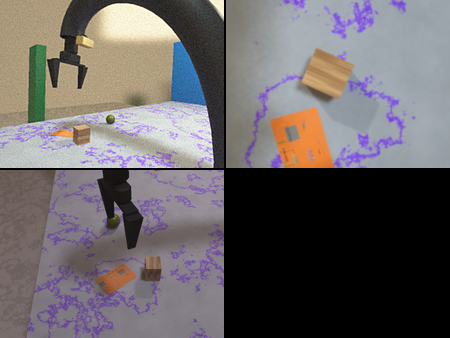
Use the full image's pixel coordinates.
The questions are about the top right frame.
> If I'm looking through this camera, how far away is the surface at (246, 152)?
275 millimeters.
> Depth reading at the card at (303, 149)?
280 millimeters.
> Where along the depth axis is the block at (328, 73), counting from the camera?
239 millimeters.
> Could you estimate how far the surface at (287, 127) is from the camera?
278 millimeters.
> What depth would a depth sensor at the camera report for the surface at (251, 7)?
275 millimeters.
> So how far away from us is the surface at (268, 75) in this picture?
277 millimeters.
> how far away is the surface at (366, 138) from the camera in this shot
287 millimeters.
